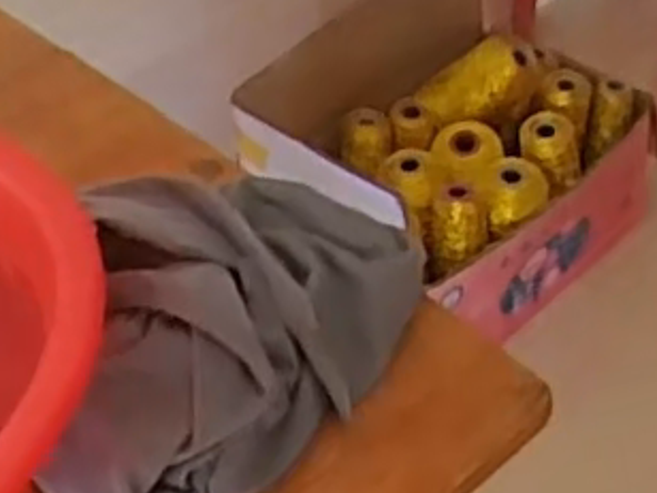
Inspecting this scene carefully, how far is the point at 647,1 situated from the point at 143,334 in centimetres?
139.8

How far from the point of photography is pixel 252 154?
3.586 feet

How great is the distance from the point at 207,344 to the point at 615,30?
1410 mm

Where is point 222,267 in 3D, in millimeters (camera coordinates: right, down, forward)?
(-43, 9, 503)

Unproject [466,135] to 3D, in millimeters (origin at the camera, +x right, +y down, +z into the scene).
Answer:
(133, -107, 1187)

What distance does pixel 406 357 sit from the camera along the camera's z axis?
499 millimetres

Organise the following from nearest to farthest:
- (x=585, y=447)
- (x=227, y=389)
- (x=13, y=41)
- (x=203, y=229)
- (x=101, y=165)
(x=227, y=389) < (x=203, y=229) < (x=101, y=165) < (x=13, y=41) < (x=585, y=447)

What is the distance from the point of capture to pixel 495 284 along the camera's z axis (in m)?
1.11

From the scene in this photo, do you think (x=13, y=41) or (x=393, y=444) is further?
(x=13, y=41)

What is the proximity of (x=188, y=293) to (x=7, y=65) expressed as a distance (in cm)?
25.0

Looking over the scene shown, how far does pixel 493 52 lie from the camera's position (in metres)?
1.17

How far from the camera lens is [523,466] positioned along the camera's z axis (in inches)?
46.46

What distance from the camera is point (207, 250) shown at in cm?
50.7

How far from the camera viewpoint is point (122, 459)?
1.456 ft

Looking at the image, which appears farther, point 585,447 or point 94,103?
point 585,447

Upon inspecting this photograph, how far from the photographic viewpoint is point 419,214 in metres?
1.12

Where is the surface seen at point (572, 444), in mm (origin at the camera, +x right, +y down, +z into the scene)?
(237, 192, 1197)

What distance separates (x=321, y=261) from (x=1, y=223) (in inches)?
4.95

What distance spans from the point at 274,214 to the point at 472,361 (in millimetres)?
106

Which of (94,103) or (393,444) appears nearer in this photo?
(393,444)

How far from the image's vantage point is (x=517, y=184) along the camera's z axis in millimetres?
1130

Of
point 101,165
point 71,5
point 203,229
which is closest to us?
point 203,229

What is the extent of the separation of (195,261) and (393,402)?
99mm
